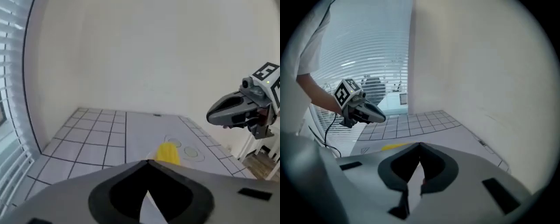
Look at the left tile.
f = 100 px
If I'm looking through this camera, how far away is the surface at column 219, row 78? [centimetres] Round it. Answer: Roughly 52 centimetres.
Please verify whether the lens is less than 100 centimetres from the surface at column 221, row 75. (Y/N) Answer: Y.
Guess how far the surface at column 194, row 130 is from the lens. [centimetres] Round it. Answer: Roughly 44 centimetres.
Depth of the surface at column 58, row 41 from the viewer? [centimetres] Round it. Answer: Roughly 22 centimetres.
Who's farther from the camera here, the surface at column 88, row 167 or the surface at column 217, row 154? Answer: The surface at column 217, row 154.
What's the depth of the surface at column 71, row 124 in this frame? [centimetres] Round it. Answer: Roughly 33 centimetres.
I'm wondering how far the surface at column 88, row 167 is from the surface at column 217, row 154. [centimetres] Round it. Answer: Roughly 39 centimetres.
